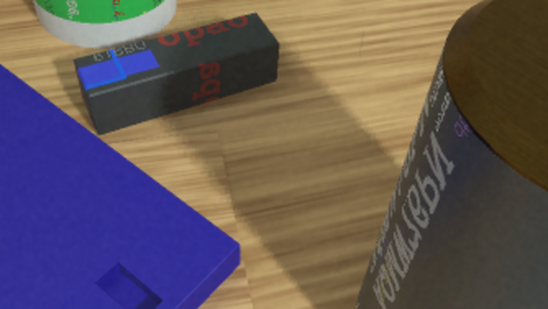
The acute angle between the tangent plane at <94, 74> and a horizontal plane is 0 degrees.
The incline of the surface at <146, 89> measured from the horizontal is 89 degrees.
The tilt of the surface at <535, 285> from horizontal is 90 degrees.
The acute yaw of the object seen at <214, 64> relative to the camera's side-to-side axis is 27 degrees.
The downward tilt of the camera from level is 51 degrees.
